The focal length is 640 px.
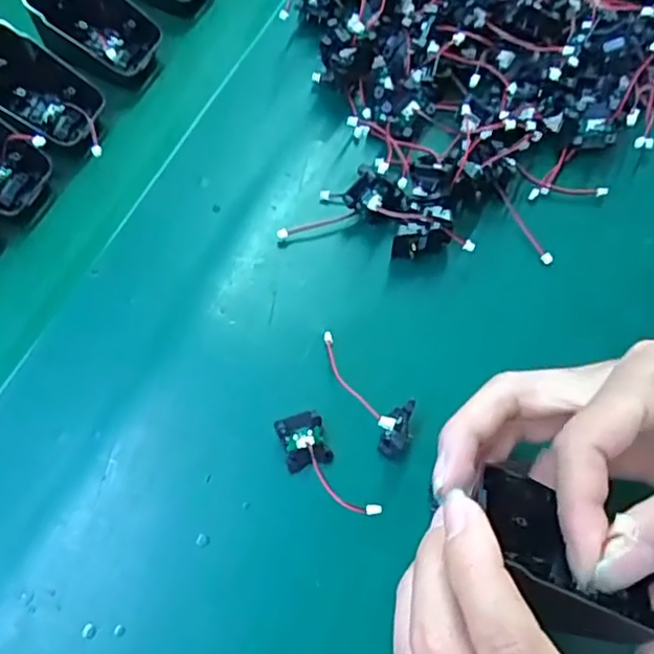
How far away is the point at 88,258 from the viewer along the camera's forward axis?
0.323 metres

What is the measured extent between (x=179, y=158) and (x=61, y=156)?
0.069 m

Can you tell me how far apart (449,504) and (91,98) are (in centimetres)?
29.6

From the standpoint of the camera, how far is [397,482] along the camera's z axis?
28.2 centimetres

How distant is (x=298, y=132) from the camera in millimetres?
370

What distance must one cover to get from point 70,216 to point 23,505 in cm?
15.6

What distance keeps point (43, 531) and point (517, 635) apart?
194 millimetres

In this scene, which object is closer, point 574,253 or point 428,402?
point 428,402

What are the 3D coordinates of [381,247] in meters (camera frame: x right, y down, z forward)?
(0.027, -0.039, 0.338)

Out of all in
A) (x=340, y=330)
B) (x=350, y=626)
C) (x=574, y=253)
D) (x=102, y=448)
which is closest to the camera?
(x=350, y=626)

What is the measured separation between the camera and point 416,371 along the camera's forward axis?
306 millimetres

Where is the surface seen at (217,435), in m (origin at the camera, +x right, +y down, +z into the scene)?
(-0.050, 0.050, 0.286)

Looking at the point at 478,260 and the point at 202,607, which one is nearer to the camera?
the point at 202,607

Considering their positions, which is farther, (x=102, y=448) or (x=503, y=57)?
(x=503, y=57)

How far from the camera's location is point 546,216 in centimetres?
35.8

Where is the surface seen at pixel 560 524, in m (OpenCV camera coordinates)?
(0.079, 0.068, 0.220)

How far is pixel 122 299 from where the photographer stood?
1.023 feet

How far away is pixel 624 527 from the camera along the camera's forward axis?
8.29 inches

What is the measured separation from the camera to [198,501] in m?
0.272

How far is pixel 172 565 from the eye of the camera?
0.847 feet

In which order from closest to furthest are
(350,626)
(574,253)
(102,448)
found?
(350,626) < (102,448) < (574,253)

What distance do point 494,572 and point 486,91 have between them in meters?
0.277

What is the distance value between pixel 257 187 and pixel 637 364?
20.5 centimetres
